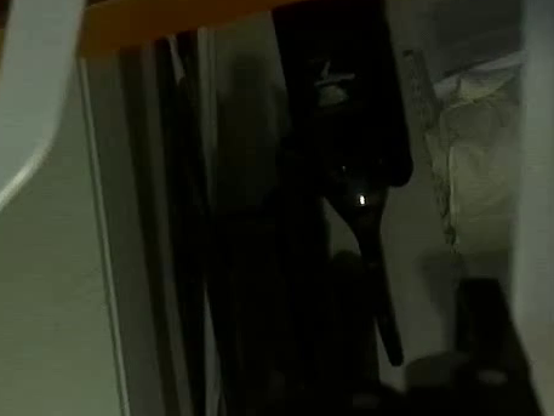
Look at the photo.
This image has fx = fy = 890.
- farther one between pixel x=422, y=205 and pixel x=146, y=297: Pixel x=422, y=205
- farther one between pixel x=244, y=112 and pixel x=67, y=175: Pixel x=244, y=112
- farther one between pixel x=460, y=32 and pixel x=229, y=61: Pixel x=229, y=61
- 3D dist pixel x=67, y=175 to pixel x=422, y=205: 3 ft
